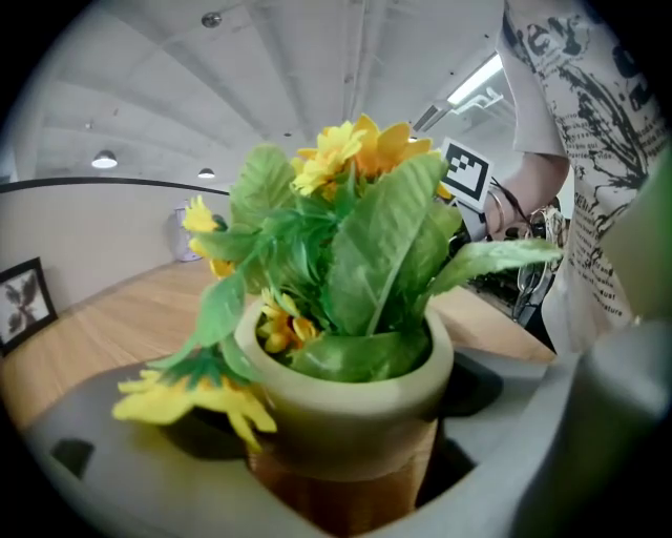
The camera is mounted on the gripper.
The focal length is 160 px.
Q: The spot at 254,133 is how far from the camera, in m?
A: 3.370 m
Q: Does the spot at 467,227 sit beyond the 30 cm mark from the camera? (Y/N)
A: N
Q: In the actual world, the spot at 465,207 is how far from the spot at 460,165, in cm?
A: 4.3 cm
